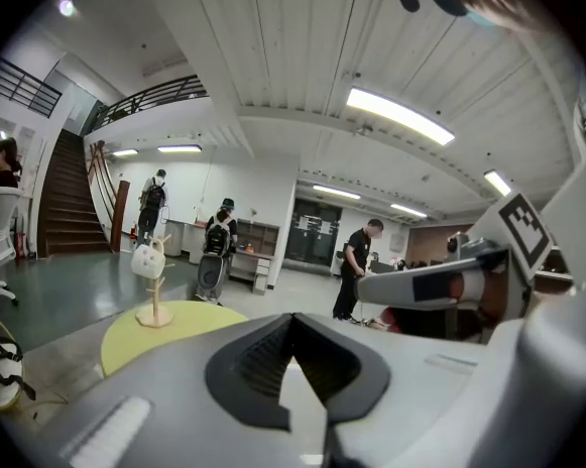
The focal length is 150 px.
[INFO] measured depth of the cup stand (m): 0.41
